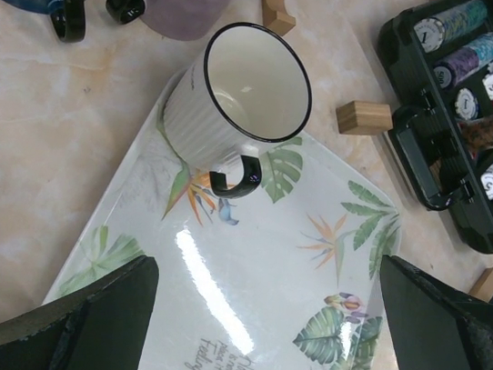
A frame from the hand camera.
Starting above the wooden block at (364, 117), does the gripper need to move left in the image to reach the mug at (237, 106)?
Yes
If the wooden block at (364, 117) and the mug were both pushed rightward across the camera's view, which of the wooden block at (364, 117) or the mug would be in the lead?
The wooden block
